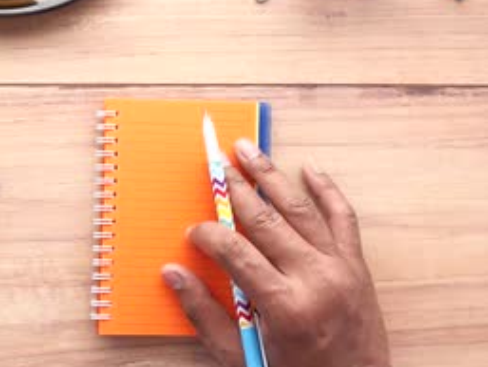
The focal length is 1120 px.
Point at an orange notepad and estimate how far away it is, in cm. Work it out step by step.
Pixel: (158, 206)
Endpoints: (124, 333), (185, 101)
Size in pixels = √((185 − 124)² + (333 − 101)²) = 240 px
Physical size ≈ 12.5 cm
Depth = focal length × physical size / size in pixels = 1120 × 12.5 / 240 = 58.3 cm
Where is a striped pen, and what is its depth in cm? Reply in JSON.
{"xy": [240, 297], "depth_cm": 57.2}
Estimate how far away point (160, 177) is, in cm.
58.4
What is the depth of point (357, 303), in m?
0.571
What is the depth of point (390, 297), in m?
0.597
